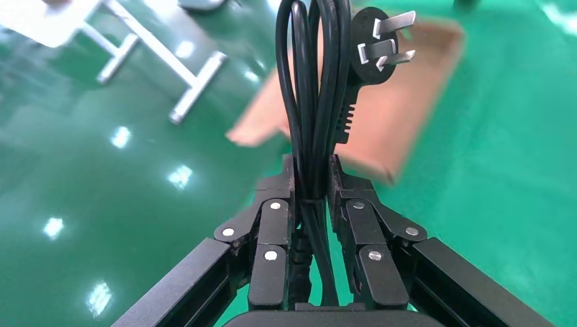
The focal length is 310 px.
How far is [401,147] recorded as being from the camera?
437 millimetres

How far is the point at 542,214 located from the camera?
349mm

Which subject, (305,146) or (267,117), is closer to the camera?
(305,146)

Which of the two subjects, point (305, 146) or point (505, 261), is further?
point (505, 261)

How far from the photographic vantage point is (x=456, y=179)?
1.309 feet

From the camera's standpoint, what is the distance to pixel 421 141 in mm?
437

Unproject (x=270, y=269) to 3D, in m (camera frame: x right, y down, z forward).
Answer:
(-0.005, 0.030, 0.090)

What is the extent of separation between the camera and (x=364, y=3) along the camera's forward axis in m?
0.571

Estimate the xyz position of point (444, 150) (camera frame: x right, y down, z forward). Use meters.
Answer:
(0.212, -0.018, 0.419)

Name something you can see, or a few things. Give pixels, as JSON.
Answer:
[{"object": "power cord", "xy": [314, 81]}]

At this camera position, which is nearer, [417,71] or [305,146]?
[305,146]

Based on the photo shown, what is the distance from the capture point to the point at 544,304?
0.319 metres

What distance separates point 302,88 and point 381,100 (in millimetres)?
373

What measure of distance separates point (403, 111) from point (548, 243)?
0.236 m

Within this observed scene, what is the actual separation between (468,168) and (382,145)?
0.376 ft

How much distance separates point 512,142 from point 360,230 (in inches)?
15.30

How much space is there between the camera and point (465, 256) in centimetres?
36.3

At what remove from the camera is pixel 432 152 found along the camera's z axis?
424mm
